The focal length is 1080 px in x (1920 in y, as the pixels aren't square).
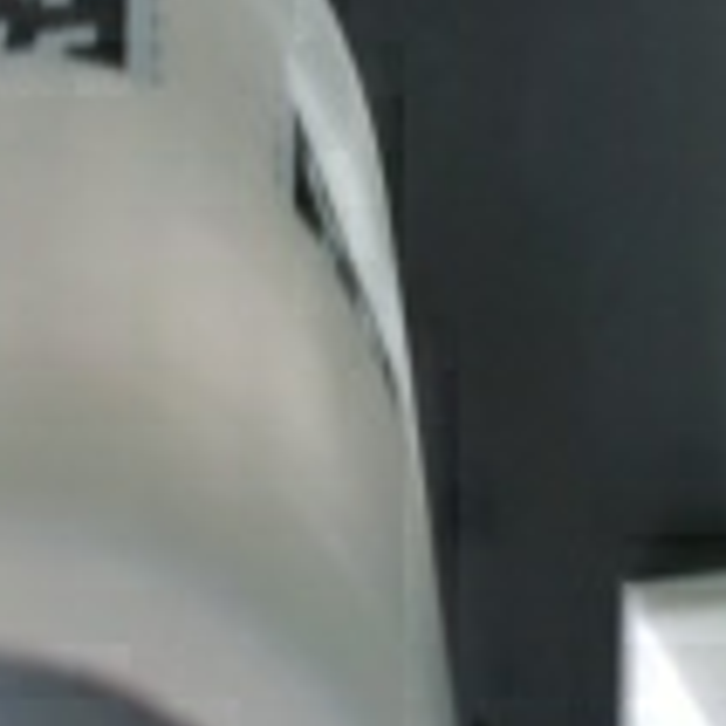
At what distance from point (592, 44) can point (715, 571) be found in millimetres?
82

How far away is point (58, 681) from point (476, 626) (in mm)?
100

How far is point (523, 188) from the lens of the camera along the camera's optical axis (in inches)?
9.74

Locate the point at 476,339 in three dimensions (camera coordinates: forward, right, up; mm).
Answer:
(253, 26, 3)

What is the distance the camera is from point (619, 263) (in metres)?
0.253

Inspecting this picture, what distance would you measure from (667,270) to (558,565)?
1.89 inches

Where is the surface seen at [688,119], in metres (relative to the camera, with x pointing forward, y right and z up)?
(0.247, 0.075, 0.031)

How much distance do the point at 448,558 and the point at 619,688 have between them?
4.8 centimetres

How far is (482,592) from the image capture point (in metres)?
0.265

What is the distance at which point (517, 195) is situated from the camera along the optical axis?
0.812 ft

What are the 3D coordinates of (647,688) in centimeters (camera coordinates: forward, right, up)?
(26.4, 6.8, -4.4)

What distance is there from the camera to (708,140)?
24.9 cm

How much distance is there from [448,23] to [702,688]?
10.7 cm

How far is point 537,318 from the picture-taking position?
0.253 m

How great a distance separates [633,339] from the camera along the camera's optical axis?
25.6cm

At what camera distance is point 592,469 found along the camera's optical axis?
0.261 meters

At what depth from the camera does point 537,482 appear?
0.261 m
